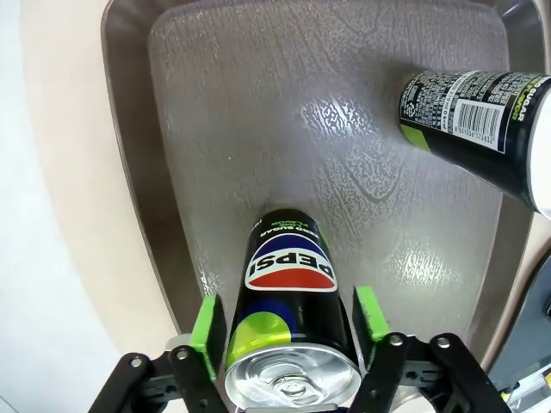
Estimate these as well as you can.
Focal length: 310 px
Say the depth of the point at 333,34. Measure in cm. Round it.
Approximately 16cm
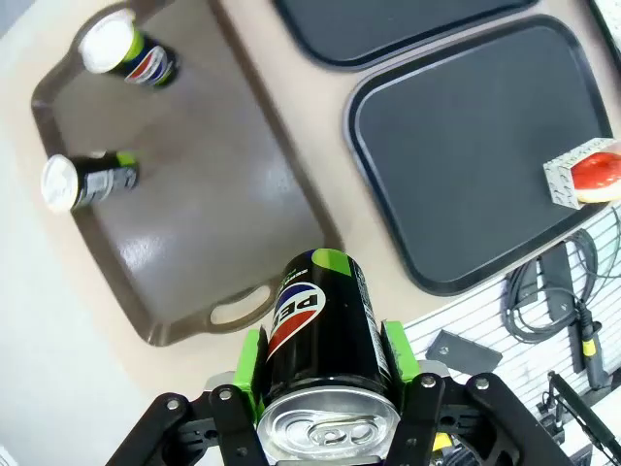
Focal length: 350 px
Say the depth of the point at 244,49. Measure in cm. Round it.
Approximately 33cm
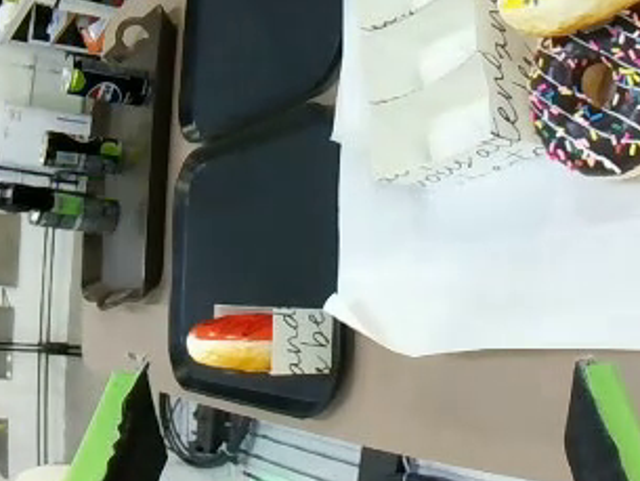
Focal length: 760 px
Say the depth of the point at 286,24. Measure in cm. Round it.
Approximately 66cm
